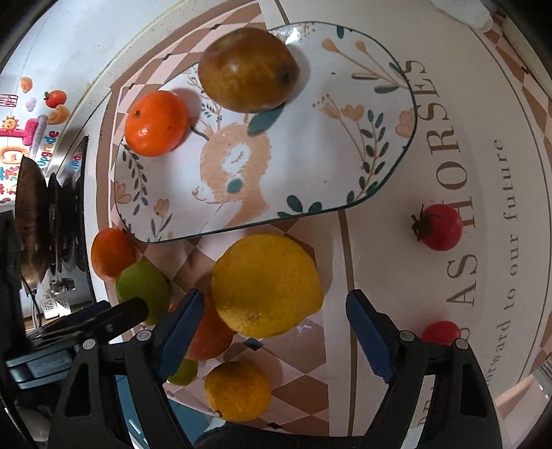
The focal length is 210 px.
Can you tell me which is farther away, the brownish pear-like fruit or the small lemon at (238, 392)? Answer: The small lemon.
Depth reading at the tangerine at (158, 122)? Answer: 13.0 cm.
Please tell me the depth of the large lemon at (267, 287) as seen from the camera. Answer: 9.8 cm.
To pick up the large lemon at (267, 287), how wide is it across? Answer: 5.7 cm.
